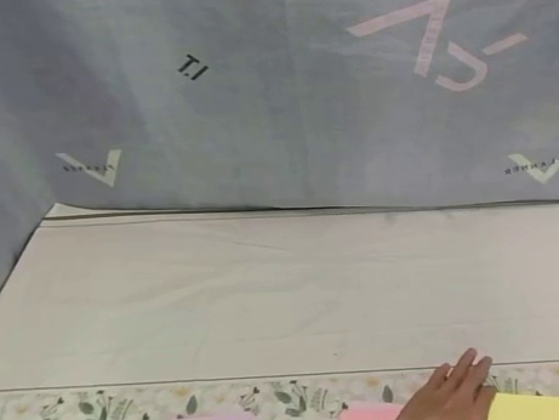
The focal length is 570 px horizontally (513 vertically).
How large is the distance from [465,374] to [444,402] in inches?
2.43

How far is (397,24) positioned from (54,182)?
1.928 ft

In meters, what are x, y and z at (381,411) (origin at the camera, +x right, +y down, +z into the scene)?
(0.117, 0.248, 0.685)

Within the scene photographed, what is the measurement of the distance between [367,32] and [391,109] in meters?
0.128

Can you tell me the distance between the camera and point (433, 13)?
0.551 meters

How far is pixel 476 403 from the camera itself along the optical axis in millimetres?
613

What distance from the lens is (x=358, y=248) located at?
34.01 inches

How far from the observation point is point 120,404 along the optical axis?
750 mm

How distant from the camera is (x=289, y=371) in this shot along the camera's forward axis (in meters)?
0.747

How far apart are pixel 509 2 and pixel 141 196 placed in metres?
0.625

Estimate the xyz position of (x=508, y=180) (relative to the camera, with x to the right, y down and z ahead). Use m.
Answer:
(0.330, -0.044, 0.797)

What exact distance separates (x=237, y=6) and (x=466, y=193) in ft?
1.481

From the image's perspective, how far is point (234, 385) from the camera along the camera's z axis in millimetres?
746

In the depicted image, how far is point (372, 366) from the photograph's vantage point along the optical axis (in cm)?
73.5

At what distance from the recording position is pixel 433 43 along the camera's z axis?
58.1 cm

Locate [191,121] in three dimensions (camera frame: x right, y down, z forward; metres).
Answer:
(-0.112, -0.127, 0.752)

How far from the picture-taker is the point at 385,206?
0.879 meters
